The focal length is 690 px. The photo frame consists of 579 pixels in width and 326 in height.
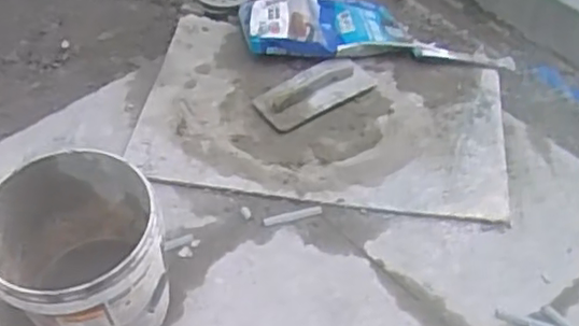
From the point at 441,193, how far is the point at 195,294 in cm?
57.5

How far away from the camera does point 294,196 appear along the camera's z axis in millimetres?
1511

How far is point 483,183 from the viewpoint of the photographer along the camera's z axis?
1515 millimetres

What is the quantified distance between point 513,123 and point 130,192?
2.965 ft

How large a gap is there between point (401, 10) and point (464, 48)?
211 millimetres

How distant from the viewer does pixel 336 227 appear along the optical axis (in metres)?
1.484

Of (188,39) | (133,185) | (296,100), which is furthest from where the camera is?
(188,39)

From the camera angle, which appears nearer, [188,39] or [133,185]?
[133,185]

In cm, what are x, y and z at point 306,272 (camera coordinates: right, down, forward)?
(3.5, 22.7, 142.6)

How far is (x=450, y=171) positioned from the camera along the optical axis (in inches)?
60.68

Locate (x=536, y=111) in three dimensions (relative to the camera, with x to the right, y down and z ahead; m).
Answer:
(0.600, -0.126, 1.659)

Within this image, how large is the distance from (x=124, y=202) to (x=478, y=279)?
72.5cm

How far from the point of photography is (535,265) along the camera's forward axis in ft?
4.605

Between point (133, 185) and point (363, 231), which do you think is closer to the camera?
point (133, 185)

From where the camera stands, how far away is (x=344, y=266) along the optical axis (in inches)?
56.18

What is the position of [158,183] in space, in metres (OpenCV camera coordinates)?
(-0.294, 0.046, 1.549)

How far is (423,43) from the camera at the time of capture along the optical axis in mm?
1753

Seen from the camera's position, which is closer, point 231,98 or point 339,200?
point 339,200

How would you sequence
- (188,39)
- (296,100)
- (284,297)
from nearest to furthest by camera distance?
(284,297) < (296,100) < (188,39)

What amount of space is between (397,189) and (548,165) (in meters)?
0.356

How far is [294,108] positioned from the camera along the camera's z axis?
64.38 inches

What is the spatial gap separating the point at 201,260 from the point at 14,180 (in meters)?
0.412

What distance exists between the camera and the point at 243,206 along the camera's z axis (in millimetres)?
1516
